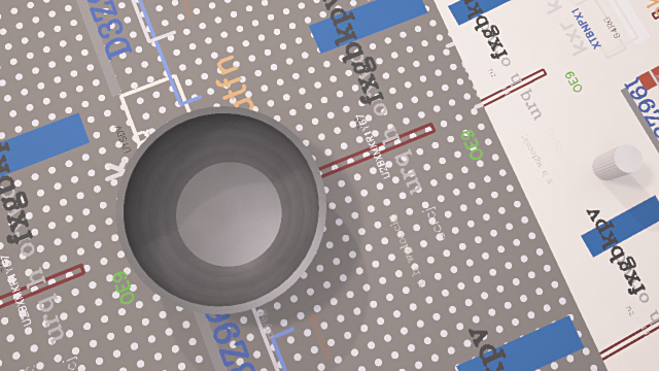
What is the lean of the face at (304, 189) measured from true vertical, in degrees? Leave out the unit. 39
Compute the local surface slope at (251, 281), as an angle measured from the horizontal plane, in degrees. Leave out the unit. 41
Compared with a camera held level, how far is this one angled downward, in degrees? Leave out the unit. 80
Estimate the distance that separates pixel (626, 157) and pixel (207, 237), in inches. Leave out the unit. 11.2
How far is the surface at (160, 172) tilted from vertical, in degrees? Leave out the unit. 44
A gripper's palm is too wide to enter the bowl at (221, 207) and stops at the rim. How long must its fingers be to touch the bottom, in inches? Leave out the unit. 1.3
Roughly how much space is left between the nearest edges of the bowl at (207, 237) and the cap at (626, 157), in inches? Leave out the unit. 7.6
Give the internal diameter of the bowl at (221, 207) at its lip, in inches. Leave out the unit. 4.7
